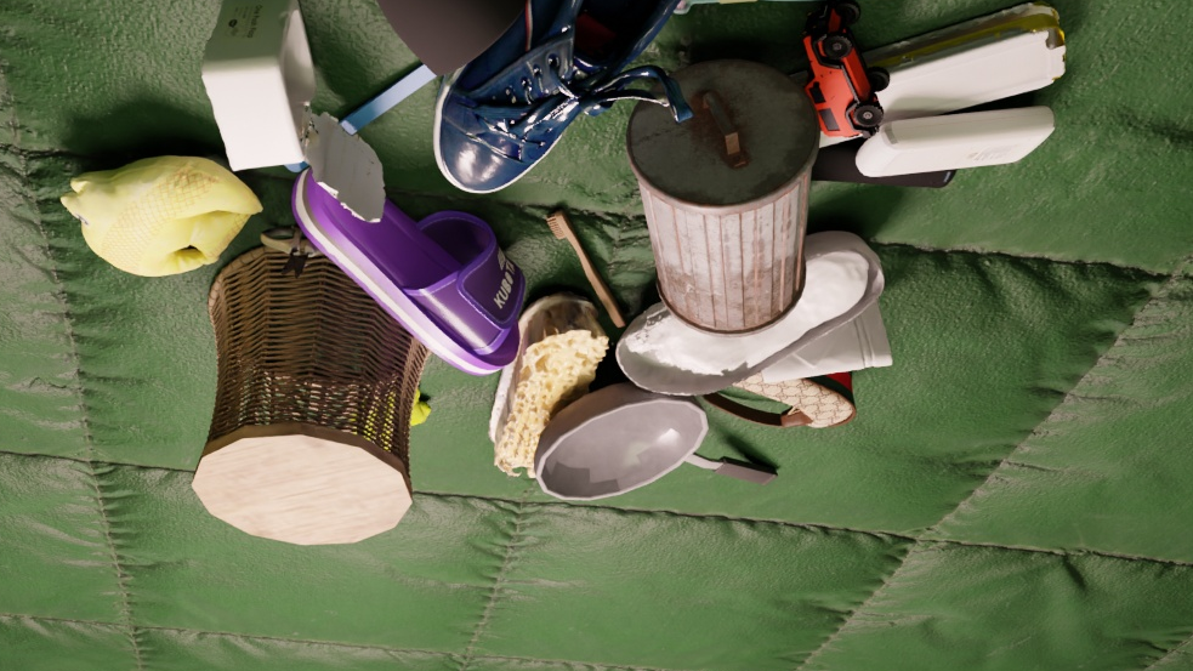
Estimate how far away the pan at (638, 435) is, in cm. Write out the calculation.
Edges: (547, 493), (771, 472)
Physical size across the view ≈ 23.4 cm
Size in pixels = √((771 − 547)² + (493 − 472)²) = 225 px
Focal length ≈ 1110 px
Distance from the camera = focal length × physical size ÷ size in pixels = 1110 × 23.4 ÷ 225 = 115.4 cm
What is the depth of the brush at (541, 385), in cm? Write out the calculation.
Edges: (582, 298), (501, 471)
Physical size across the view ≈ 19.2 cm
Size in pixels = √((582 − 501)² + (471 − 298)²) = 191 px
Distance from the camera = focal length × physical size ÷ size in pixels = 1110 × 19.2 ÷ 191 = 111.6 cm
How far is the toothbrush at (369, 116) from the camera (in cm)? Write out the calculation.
Edges: (286, 168), (429, 70)
Physical size across the view ≈ 13.7 cm
Size in pixels = √((429 − 286)² + (168 − 70)²) = 173 px
Distance from the camera = focal length × physical size ÷ size in pixels = 1110 × 13.7 ÷ 173 = 87.9 cm
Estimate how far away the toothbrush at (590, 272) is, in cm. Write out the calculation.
Edges: (552, 212), (621, 328)
Physical size across the view ≈ 12.3 cm
Size in pixels = √((621 − 552)² + (328 − 212)²) = 135 px
Distance from the camera = focal length × physical size ÷ size in pixels = 1110 × 12.3 ÷ 135 = 101.1 cm
